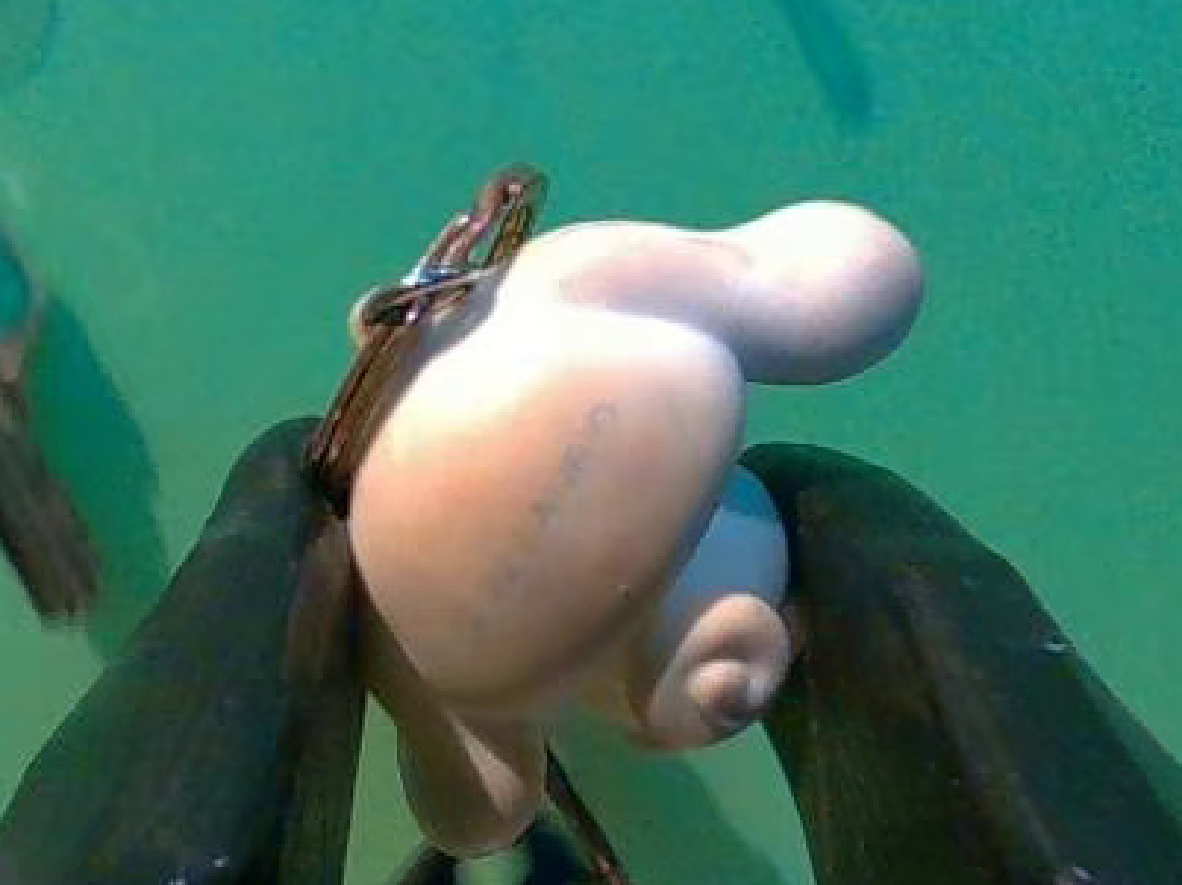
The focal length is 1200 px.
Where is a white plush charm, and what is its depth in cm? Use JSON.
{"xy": [566, 542], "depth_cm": 7.5}
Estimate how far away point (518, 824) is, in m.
0.092
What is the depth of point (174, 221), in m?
0.150
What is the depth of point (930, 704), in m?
0.067
